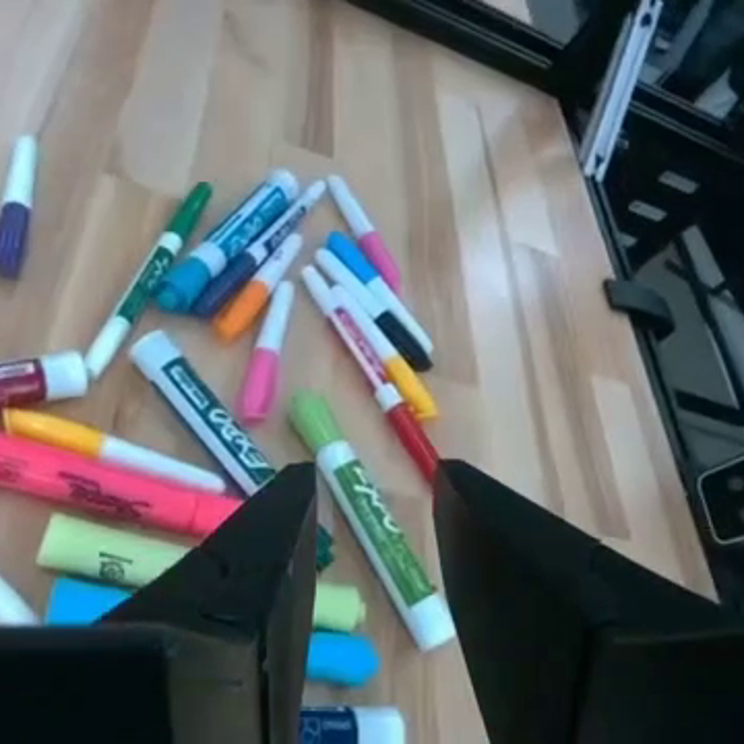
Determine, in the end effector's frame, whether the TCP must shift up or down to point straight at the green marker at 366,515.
down
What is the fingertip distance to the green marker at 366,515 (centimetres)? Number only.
18
